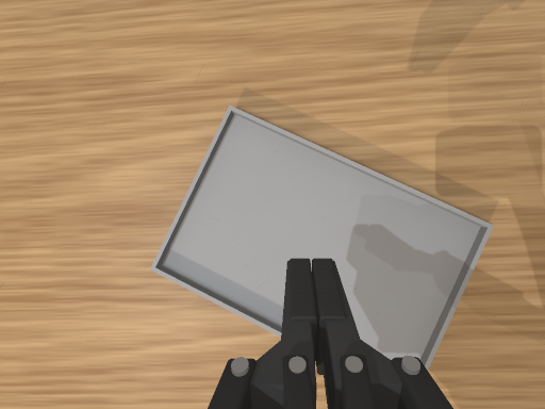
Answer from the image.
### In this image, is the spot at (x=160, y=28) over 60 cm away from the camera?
Nope

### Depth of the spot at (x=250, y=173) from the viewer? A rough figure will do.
24 cm

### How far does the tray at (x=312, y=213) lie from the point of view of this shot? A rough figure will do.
23 cm

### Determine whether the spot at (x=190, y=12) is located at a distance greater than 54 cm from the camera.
Nope

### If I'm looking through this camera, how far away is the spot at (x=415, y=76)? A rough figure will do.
22 cm

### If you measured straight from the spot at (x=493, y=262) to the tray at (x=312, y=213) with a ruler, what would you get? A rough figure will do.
14 cm

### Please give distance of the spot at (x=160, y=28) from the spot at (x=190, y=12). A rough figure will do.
3 cm

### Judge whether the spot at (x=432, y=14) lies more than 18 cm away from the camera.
Yep

